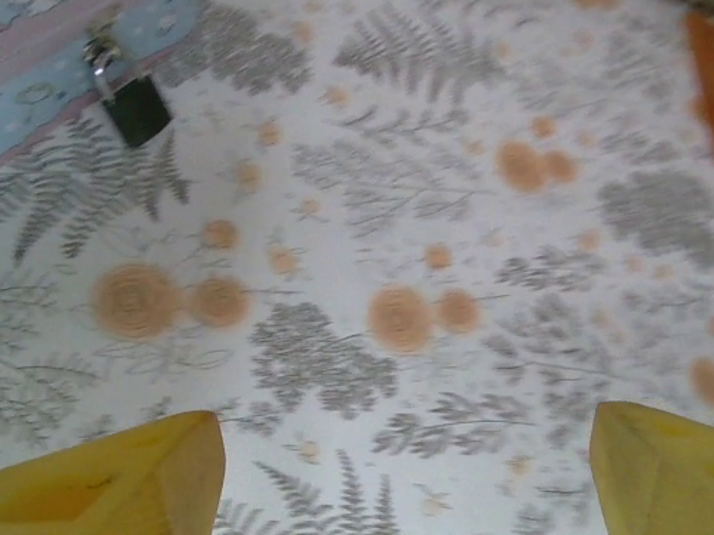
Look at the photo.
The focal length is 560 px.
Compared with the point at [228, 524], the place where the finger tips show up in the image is higher.
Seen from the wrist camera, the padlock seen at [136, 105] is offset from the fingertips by 14.5 centimetres left.
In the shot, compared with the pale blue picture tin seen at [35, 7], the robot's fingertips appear lower.
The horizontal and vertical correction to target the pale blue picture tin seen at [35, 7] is 16.3 centimetres left and 5.4 centimetres up.
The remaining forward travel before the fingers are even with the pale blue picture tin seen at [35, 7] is 19.3 centimetres.
